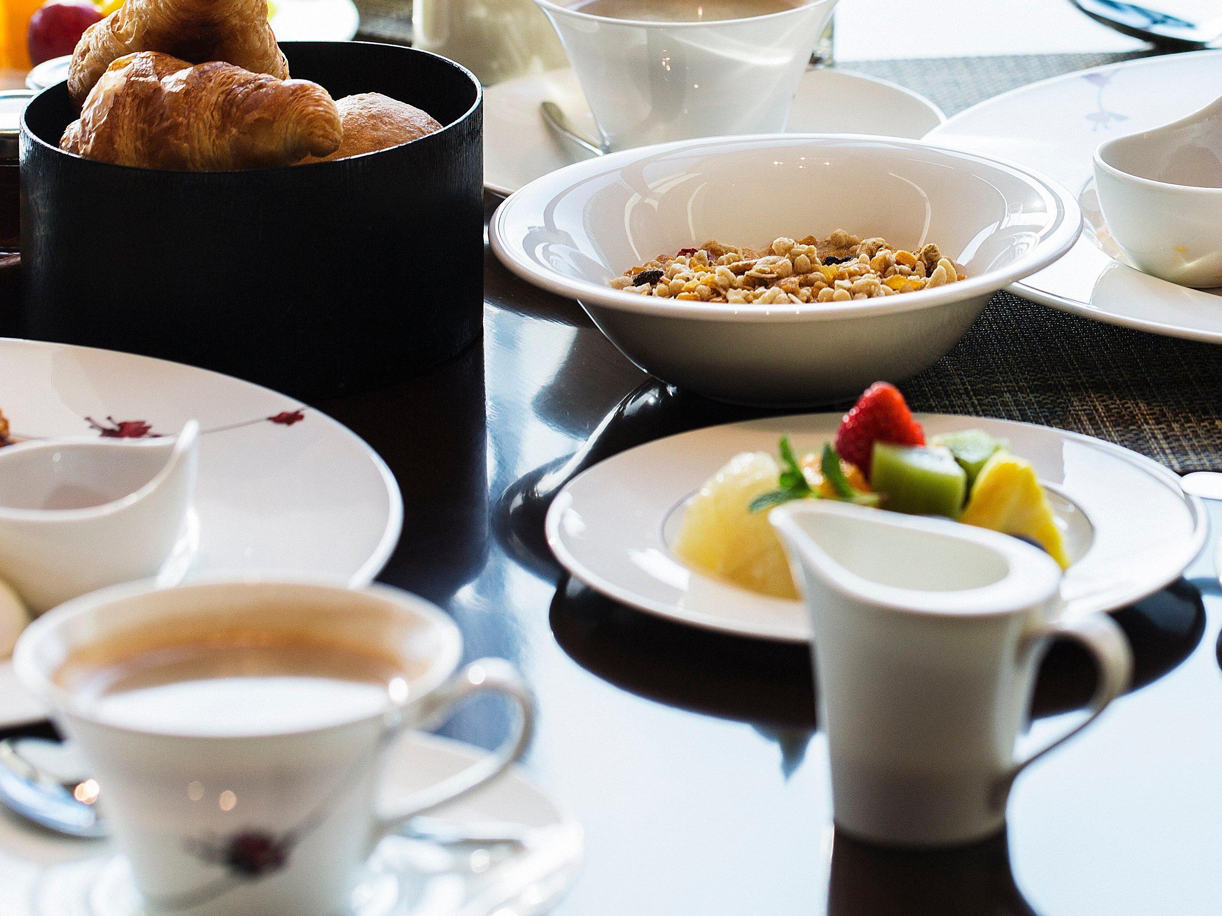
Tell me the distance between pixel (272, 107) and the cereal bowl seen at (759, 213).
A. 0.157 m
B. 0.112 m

A

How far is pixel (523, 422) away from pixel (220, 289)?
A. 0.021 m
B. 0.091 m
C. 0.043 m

B

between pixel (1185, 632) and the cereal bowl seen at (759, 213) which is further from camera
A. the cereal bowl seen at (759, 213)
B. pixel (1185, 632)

A

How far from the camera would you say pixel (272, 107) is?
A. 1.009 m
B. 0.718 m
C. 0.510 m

A

